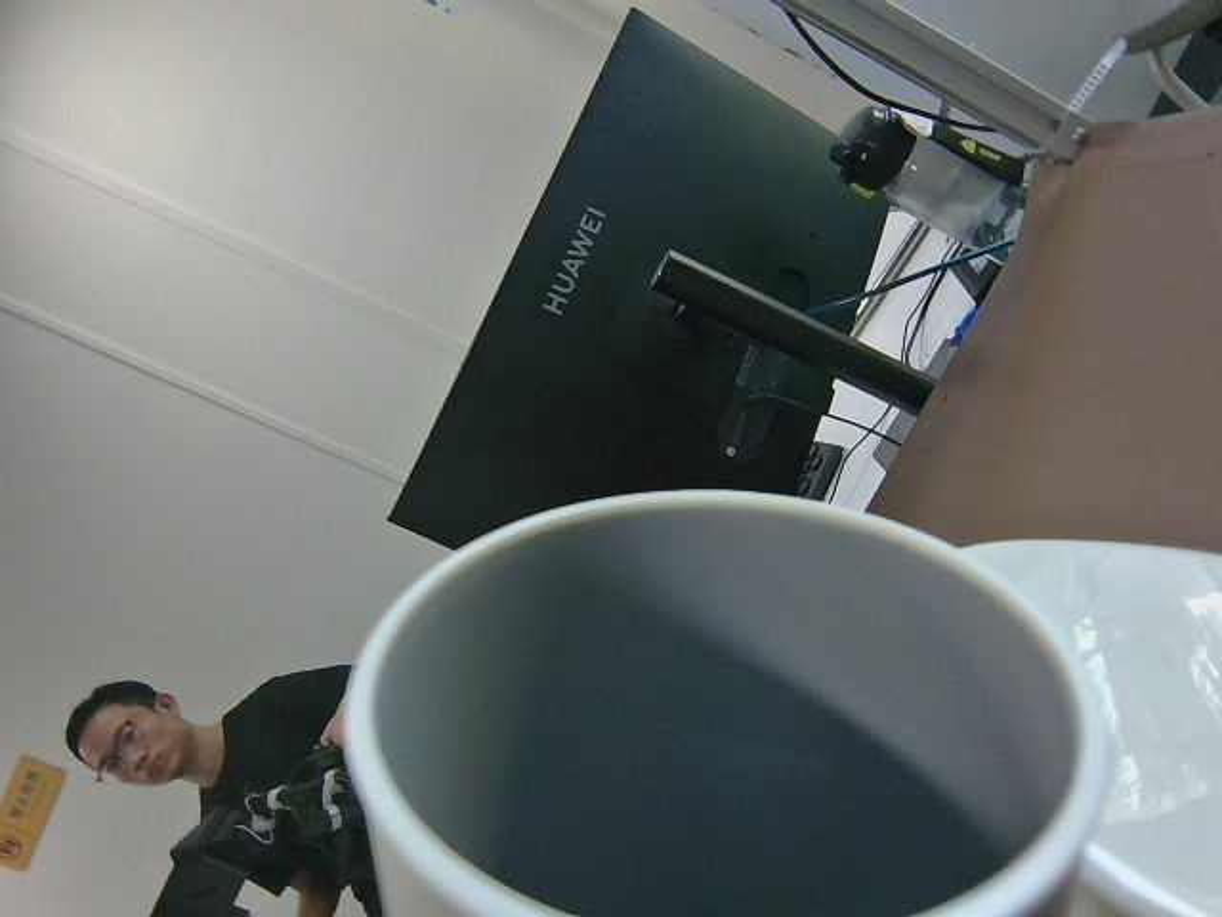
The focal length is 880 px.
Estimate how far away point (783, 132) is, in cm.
86.6
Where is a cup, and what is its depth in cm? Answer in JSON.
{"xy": [676, 702], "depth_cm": 14.7}
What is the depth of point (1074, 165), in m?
0.632
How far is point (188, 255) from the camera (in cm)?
247.5
